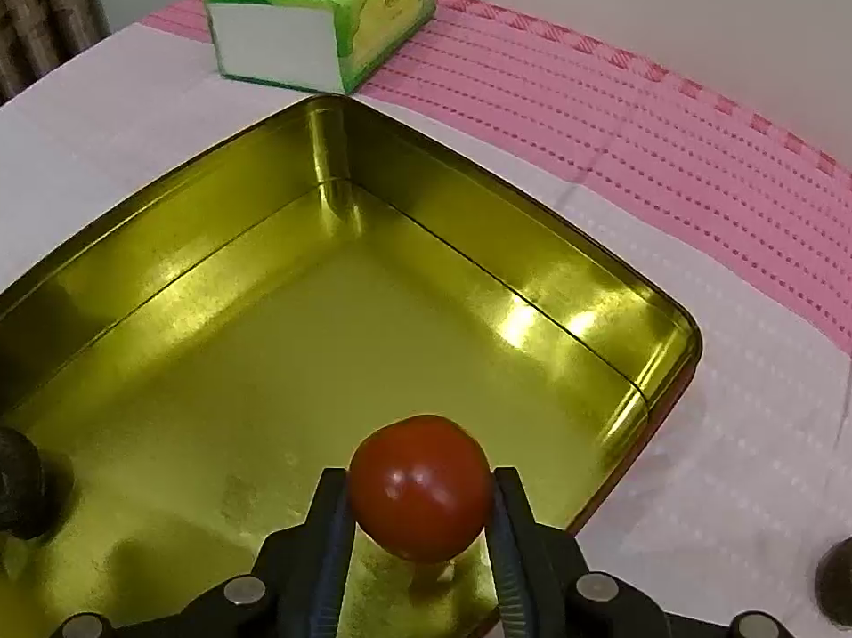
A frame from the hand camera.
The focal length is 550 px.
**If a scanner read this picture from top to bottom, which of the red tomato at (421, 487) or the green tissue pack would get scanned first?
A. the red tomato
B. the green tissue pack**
B.

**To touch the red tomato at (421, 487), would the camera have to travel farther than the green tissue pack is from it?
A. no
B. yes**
A.

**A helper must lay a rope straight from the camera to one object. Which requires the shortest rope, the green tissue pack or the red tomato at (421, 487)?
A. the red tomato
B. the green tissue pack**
A.

